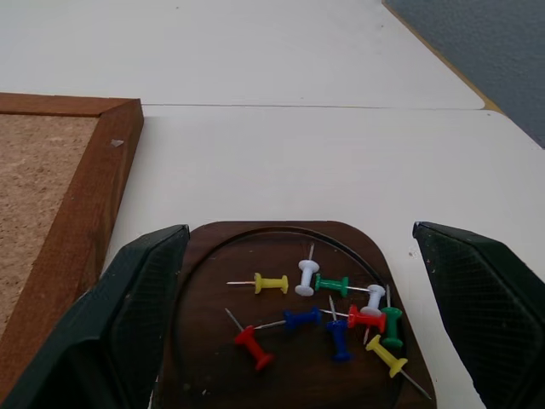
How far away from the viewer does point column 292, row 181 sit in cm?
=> 19.2
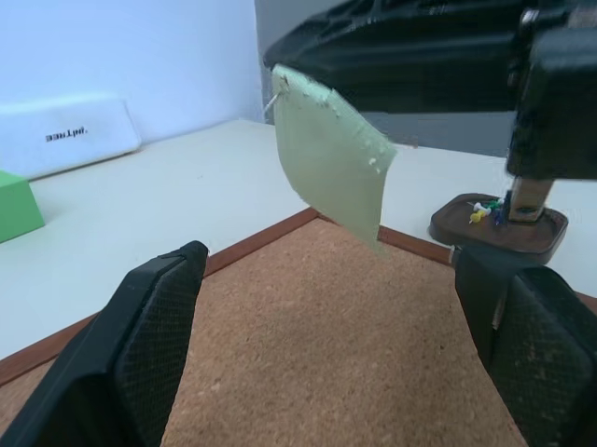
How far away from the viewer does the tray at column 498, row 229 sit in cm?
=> 28.4
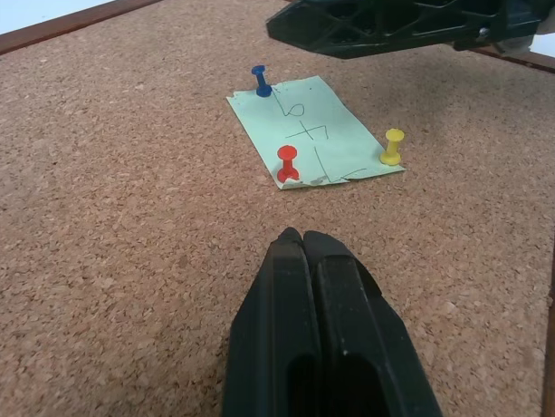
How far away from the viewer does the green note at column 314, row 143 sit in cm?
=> 14.9
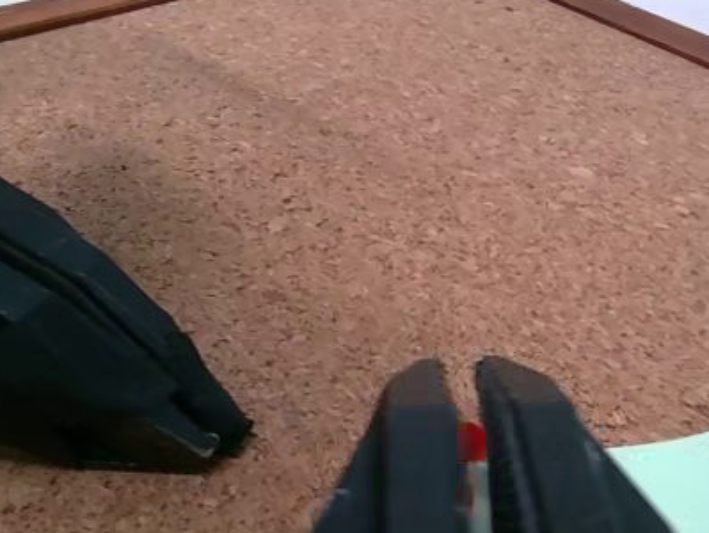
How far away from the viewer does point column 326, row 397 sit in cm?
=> 11.3
